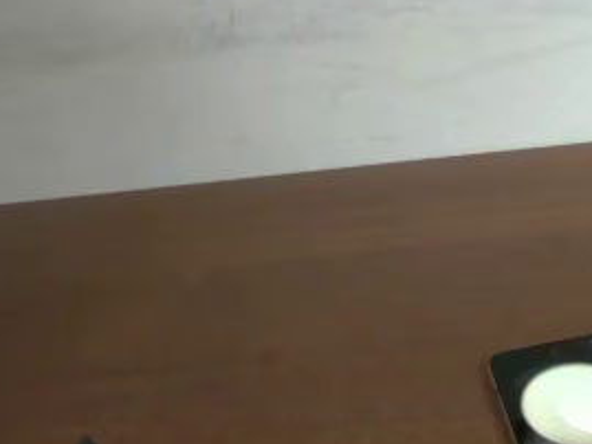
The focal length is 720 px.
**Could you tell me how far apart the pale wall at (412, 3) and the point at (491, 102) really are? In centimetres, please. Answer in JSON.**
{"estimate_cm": 10.3}

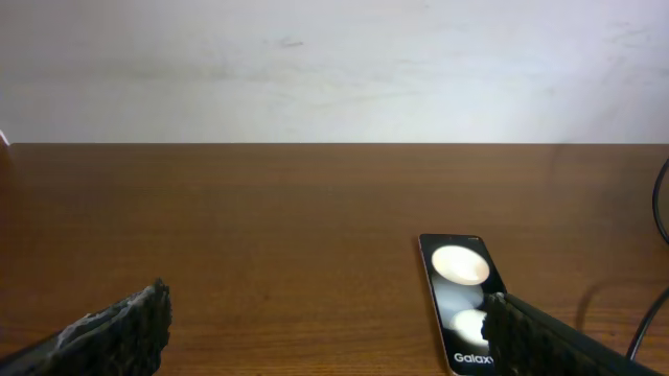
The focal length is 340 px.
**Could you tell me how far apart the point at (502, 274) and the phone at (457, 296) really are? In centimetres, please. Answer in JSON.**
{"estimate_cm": 6.7}

